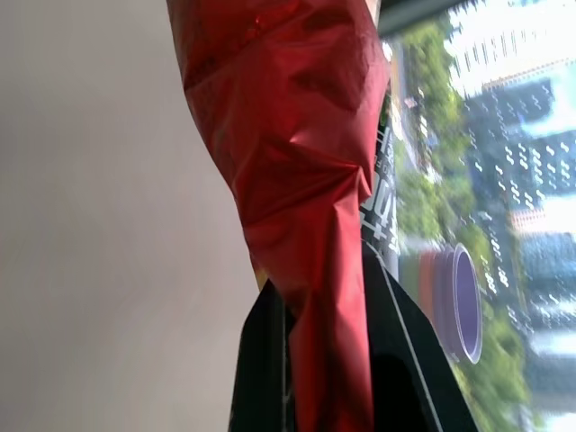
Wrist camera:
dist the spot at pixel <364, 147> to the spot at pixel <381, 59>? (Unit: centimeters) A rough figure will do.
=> 2 cm.
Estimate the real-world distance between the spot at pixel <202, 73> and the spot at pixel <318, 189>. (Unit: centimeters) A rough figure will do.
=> 4 cm.
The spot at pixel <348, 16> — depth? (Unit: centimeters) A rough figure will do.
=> 7 cm.
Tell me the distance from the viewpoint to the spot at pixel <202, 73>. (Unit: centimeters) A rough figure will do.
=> 8 cm.
